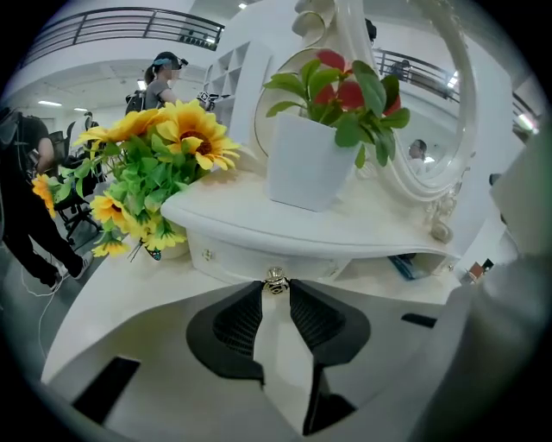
What distance is pixel [304, 103] from the camera at in inches? Digits only.

4.1

What distance is pixel [264, 109] from the camera at in inches? Digits only.

4.9

What distance is pixel [358, 185] from the camera at in inches? Digits only.

7.9

What distance is pixel [341, 172] from the camera at in inches? Digits only.

3.7

